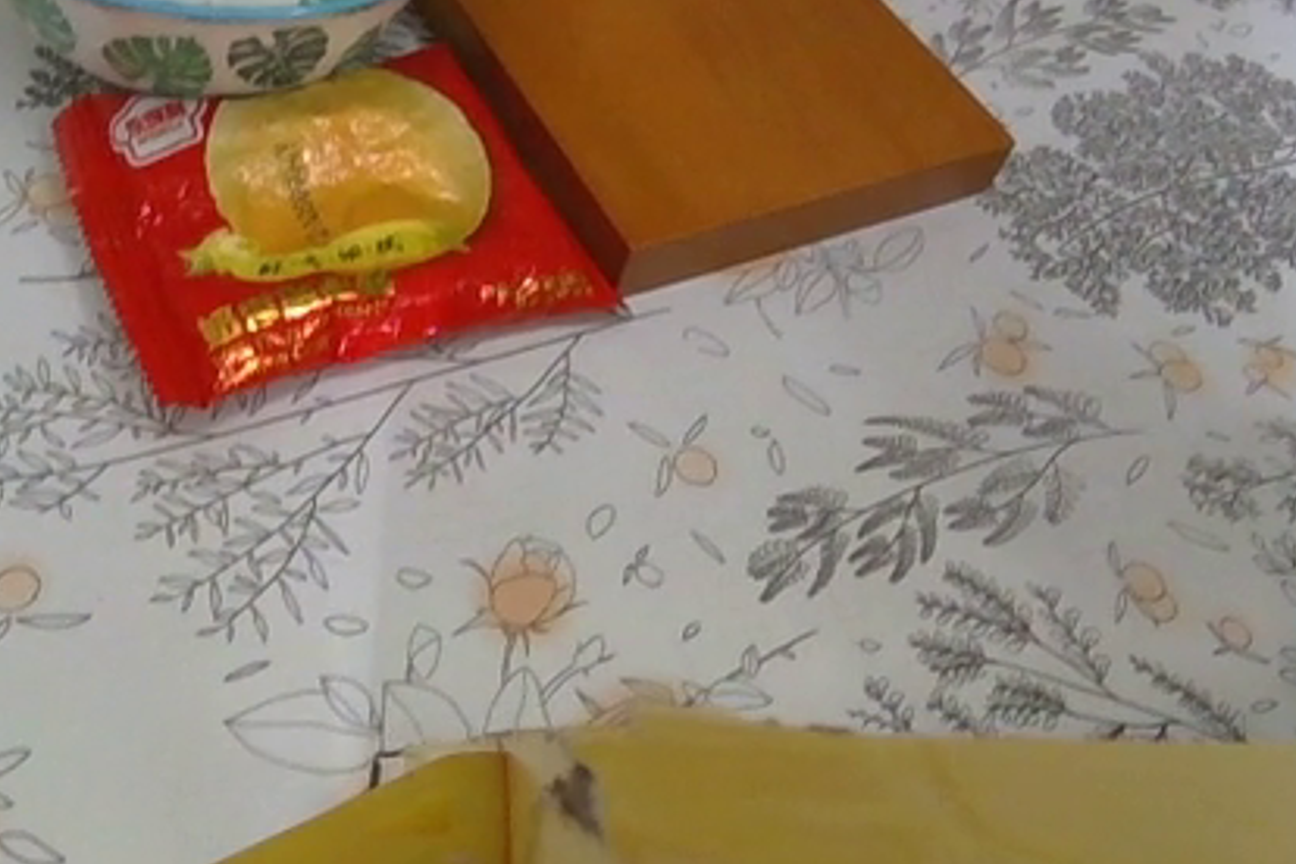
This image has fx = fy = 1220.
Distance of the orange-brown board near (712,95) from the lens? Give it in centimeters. 29.8cm
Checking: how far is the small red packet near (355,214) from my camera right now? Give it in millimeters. 257mm
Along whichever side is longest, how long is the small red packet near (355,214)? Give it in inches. 3.7in
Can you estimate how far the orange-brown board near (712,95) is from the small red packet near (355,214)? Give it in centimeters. 9.8cm
